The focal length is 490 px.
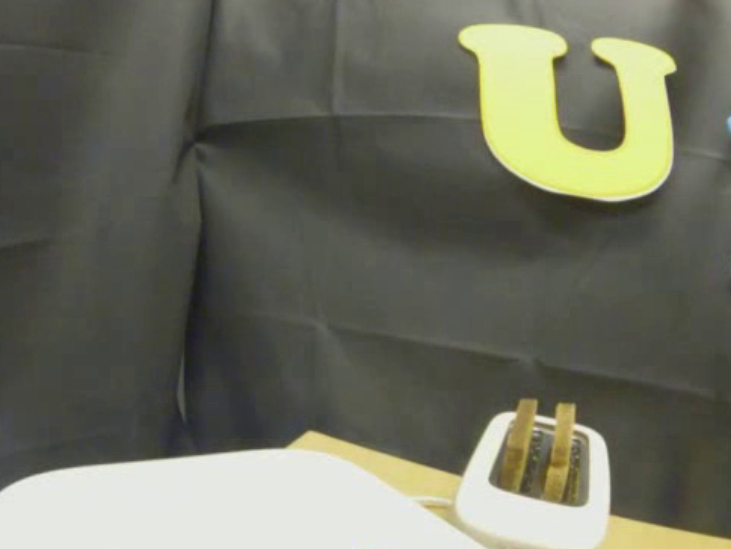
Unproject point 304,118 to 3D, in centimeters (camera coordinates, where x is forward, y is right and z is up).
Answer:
(79.8, -8.9, 30.8)

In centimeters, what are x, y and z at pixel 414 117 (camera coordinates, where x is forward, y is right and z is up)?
(73.9, 9.0, 28.5)

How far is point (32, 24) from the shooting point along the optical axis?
0.571 meters

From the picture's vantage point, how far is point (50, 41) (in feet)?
1.986

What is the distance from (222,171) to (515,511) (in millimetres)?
782

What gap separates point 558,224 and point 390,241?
26.6 cm

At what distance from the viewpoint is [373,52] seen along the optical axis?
2.455 ft

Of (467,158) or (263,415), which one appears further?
(263,415)

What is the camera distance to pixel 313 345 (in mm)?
827

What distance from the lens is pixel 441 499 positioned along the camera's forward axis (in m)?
0.612

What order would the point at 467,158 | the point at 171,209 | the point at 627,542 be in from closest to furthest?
the point at 627,542 < the point at 467,158 < the point at 171,209

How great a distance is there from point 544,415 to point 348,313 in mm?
372

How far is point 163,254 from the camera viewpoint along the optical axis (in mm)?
829

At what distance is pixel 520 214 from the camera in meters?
0.699

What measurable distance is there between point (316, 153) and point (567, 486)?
26.05 inches

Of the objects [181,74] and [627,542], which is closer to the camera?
[627,542]

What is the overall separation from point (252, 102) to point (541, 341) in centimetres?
66.6

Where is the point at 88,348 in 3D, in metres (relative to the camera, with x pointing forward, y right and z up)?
(0.715, -0.470, -0.133)

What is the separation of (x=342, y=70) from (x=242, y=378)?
2.208 ft

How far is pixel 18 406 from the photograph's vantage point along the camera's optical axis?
60.9cm

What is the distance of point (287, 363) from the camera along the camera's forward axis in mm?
847

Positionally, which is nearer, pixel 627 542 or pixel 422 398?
pixel 627 542

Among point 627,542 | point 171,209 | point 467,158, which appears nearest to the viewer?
point 627,542
